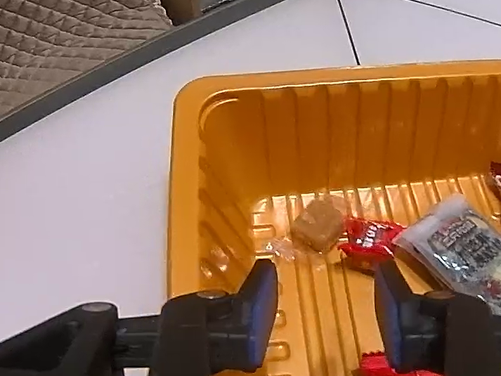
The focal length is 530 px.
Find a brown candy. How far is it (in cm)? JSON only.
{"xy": [317, 225], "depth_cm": 26.1}
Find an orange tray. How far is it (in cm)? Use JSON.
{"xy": [411, 79], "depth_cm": 25.5}
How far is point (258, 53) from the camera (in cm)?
36.1
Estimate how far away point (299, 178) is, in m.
0.278
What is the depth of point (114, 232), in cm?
26.5
